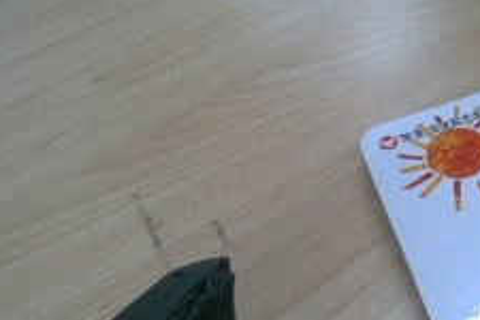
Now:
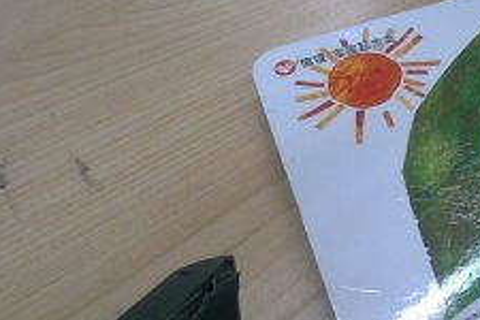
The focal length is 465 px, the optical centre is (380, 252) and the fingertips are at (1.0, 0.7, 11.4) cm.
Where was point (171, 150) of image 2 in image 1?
[291, 213]
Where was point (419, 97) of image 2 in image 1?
out of view
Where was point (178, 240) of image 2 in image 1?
[303, 292]
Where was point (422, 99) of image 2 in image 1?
out of view
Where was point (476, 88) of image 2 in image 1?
out of view
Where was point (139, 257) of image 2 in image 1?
[272, 307]
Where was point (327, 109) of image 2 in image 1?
[428, 180]
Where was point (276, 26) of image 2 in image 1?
[373, 101]
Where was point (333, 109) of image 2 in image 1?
[433, 180]
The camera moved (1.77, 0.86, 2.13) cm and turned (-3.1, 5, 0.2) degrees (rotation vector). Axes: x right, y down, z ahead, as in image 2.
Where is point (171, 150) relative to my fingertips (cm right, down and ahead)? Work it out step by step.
Same point in image 1: (291, 213)
Lens distortion: small
Corrected for the turn = (291, 213) rotated by (3.1, -5, -0.2) degrees = (247, 187)
Shift in x = 247 − 171 = 76 px
Pixels from centre = 247 − 380 = -133 px
Depth = (focal length × move right − pixels from centre × move ahead) / shift = (465 × 1.77 − (-133) × 2.13) / 76 = (823.05 − (-283.29)) / 76 = 1106.34 / 76 = 14.6 cm
Right of the camera = (x − centre x) × depth / focal length = (171 − 380) × 14.6 / 465 = -6.6 cm
Down from the camera = (y − centre y) × depth / focal length = (150 − 252) × 14.6 / 465 = -3.2 cm
From the fingertips = (right, down, depth) − fingertips = (-6.6, -3.2, 14.6) − (1.0, 0.7, 11.4) = (-7.6, -3.9, 3.2) cm
If I closed now, would that point be between the fingertips? no
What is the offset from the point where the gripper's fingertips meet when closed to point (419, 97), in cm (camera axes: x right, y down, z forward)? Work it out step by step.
Same point in image 1: out of view, so can't triangulate
Depth ≈ 13.6 cm
Right of the camera = (x − centre x) × depth / focal length = (419 − 380) × 13.6 / 465 = 1.1 cm
Down from the camera = (y − centre y) × depth / focal length = (97 − 252) × 13.6 / 465 = -4.5 cm
From the fingertips = (right, down, depth) − fingertips = (1.1, -4.5, 13.6) − (1.0, 0.7, 11.4) = (0.1, -5.2, 2.2) cm
If I closed now, would that point be between the fingertips? no
